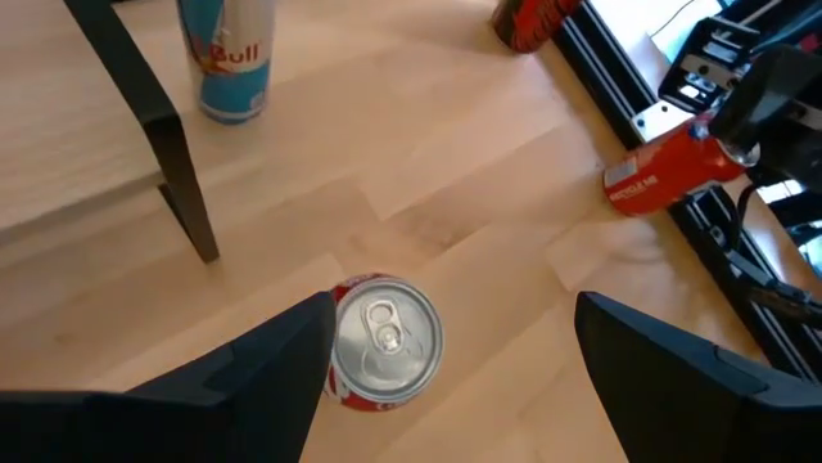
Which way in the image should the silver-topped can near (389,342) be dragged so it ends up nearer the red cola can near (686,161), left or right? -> Right.
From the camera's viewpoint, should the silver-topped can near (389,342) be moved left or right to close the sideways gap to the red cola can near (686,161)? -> Right.
